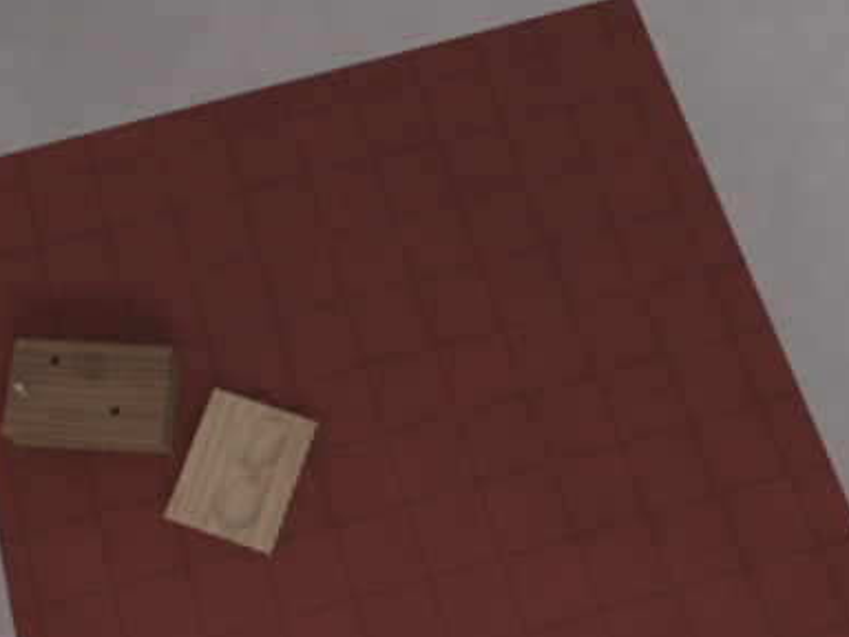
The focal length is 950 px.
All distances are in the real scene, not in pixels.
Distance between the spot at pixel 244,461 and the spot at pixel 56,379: 6 inches
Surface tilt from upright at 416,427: 90 deg
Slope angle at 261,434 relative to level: 1 deg
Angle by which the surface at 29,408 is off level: 0 deg
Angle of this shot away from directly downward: 20 deg
